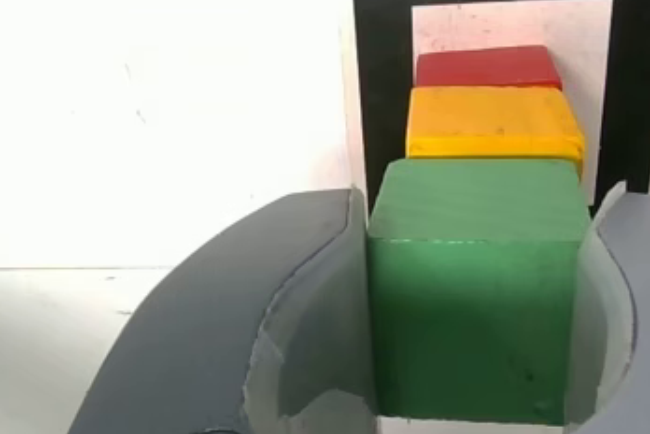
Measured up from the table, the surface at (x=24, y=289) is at 0.0 cm.
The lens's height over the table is 23.7 cm.
